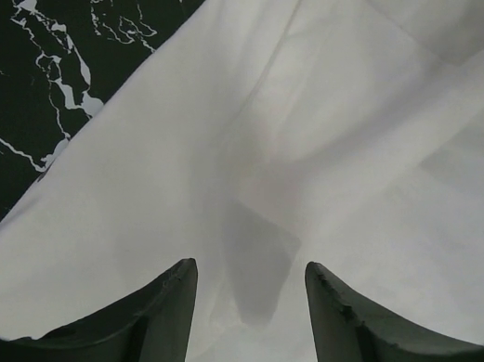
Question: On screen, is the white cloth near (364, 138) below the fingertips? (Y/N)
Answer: N

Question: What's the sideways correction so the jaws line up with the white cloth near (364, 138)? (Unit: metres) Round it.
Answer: right: 0.06

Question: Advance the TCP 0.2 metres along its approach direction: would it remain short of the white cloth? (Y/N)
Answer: N

